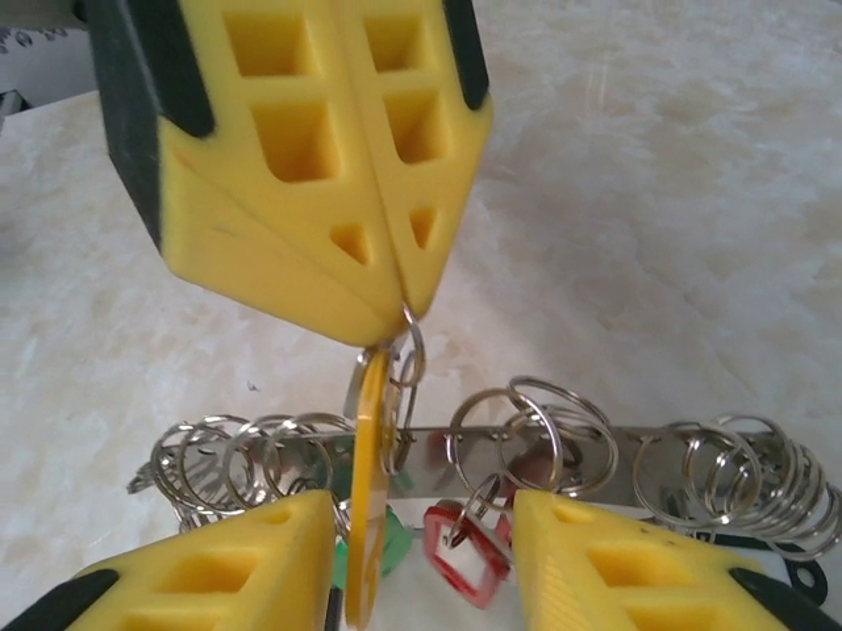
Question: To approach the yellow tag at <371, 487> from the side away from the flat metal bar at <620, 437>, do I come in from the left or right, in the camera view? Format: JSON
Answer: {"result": "left"}

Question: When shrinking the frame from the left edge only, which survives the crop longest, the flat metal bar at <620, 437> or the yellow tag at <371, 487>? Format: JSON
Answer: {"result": "the flat metal bar"}

